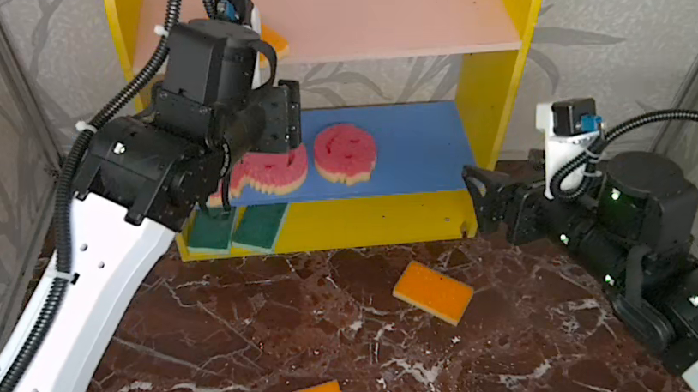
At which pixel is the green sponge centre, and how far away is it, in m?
(258, 232), 1.095 m
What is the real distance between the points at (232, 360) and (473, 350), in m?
0.372
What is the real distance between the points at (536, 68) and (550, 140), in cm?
59.6
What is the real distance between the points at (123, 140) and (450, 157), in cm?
69.3
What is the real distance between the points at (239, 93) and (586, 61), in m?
0.833
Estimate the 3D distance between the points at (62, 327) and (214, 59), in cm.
21.7
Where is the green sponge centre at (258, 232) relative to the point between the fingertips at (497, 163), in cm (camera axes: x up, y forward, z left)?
-8.8, 39.2, 31.0
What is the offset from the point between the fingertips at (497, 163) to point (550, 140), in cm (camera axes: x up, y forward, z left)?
1.3, -10.9, -2.0
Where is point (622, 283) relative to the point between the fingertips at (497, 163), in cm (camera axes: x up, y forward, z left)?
-11.6, -16.1, -6.5
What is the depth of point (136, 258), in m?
0.448
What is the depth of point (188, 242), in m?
1.073
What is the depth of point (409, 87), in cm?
117.2
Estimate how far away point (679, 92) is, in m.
1.166
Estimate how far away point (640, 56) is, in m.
1.113
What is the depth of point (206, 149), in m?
0.486
